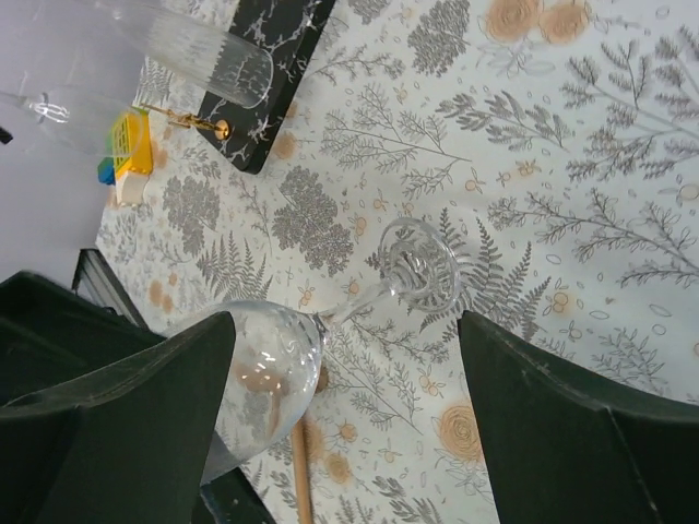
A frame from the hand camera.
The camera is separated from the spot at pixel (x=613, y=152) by 10.6 inches.
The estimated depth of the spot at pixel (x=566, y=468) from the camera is 3.0 inches.
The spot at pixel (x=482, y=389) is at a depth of 4.9 inches.
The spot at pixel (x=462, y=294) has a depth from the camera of 13.0 inches.
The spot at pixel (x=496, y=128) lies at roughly 12.5 inches from the camera.
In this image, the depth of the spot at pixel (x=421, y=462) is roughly 13.7 inches.
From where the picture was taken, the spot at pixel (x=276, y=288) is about 18.4 inches away.
